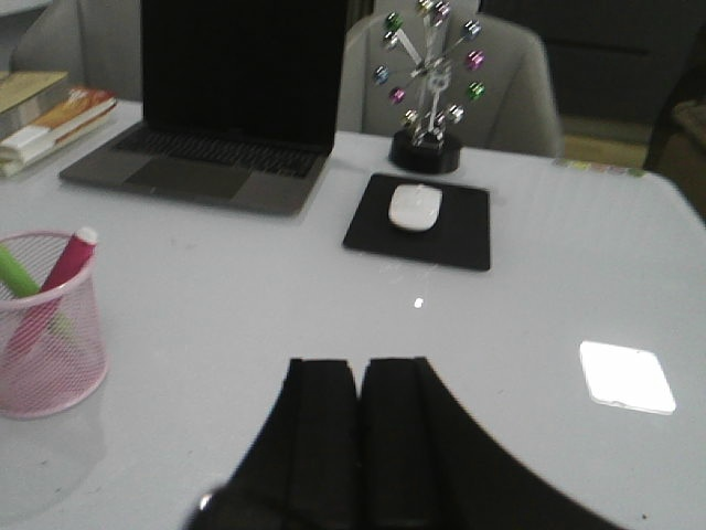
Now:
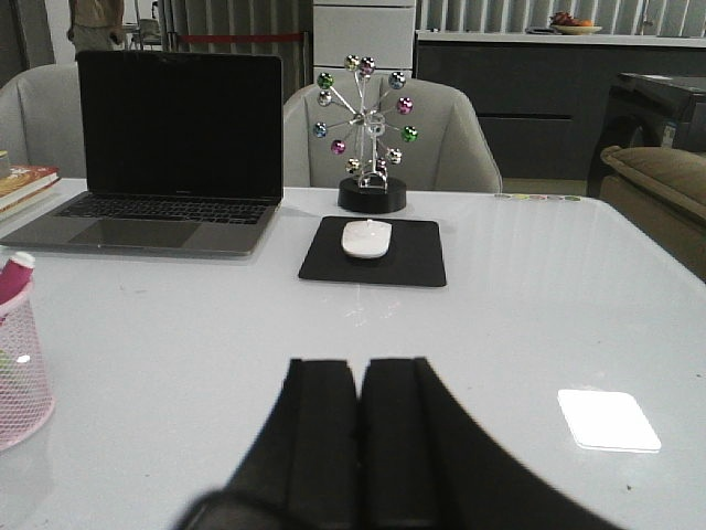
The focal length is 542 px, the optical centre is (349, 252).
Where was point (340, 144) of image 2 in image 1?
[399, 92]
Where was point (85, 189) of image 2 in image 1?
[141, 118]
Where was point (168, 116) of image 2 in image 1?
[224, 52]
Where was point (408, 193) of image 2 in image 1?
[463, 152]
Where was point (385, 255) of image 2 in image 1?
[431, 229]
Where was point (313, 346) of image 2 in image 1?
[352, 326]
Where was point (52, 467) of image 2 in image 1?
[106, 430]
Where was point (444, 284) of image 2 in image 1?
[487, 267]
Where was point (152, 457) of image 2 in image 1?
[196, 431]
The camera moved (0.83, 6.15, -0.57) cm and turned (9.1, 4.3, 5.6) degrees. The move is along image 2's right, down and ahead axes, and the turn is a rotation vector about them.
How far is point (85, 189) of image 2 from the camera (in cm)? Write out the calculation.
Match in image 1: (141, 118)
Lens distortion: small
With the camera's turn undone = (141, 118) rotated by (-9.1, -4.3, -5.6) degrees = (90, 227)
Disparity in y = 227 - 189 = 38 px
Pixels from centre = 227 - 252 = -25 px
Depth = (focal length · move down - pixels from centre · move ahead) / disparity = (542 · 6.15 - (-25) · (-0.57)) / 38 = (3333.3 - 14.25) / 38 = 3319.05 / 38 = 87.3 cm
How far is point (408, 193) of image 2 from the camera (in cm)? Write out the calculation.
Match in image 1: (463, 152)
Lens distortion: small
With the camera's turn undone = (463, 152) rotated by (-9.1, -4.3, -5.6) degrees = (414, 231)
Disparity in y = 231 - 193 = 38 px
Pixels from centre = 231 - 252 = -21 px
Depth = (focal length · move down - pixels from centre · move ahead) / disparity = (542 · 6.15 - (-21) · (-0.57)) / 38 = (3333.3 - 11.97) / 38 = 3321.33 / 38 = 87.4 cm
